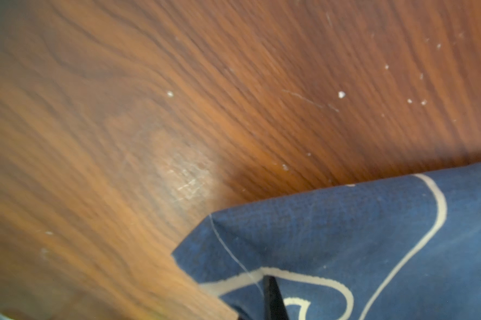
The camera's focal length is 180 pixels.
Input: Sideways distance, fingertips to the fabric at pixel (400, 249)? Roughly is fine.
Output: Measured sideways from the fingers, the position of the fabric at pixel (400, 249) is 0.08 meters right.
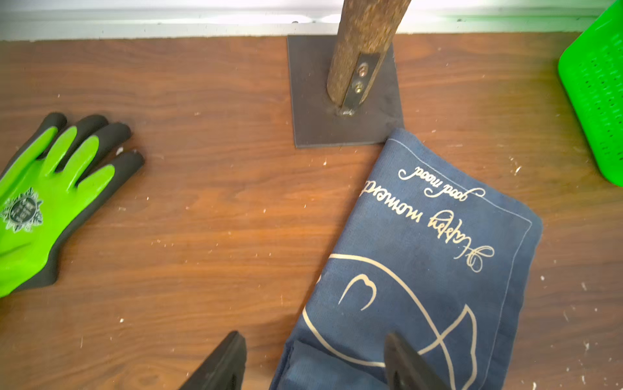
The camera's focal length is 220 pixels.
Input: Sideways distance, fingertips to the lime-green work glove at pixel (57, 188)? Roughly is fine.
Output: Measured sideways from the fingers, the position of the lime-green work glove at pixel (57, 188) is 0.26 meters left.
